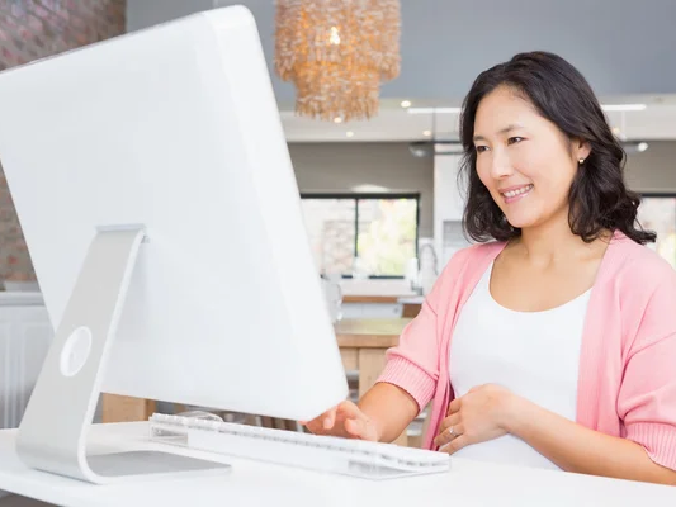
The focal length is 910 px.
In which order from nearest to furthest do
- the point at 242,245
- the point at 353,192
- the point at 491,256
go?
the point at 242,245 < the point at 491,256 < the point at 353,192

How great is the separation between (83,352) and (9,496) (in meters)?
3.28

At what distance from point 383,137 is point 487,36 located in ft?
11.7

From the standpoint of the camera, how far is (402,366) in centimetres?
152

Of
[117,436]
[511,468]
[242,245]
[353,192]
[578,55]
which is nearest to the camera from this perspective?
[242,245]

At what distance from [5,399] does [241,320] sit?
3.14 metres

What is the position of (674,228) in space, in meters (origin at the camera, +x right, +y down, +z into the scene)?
(3.49, -0.26, 9.46)

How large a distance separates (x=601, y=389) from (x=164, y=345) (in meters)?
0.67

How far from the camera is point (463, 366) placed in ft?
4.80

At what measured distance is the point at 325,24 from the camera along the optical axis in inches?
161

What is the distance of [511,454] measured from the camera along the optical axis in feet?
4.36

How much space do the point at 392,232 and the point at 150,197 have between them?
904cm

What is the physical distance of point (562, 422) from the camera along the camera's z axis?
122 cm

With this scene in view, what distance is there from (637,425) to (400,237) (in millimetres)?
8679

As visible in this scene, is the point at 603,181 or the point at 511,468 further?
the point at 603,181

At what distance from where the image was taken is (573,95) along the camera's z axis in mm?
1405

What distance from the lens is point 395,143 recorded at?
973 centimetres

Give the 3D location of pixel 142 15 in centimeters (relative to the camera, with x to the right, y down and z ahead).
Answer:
(-133, -162, 619)

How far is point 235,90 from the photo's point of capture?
776mm

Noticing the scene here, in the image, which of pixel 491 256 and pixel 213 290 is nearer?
pixel 213 290

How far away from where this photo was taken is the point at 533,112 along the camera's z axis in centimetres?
140

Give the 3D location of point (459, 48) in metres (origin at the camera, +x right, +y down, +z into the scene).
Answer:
(0.79, -1.33, 5.91)

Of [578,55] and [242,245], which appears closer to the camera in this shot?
[242,245]
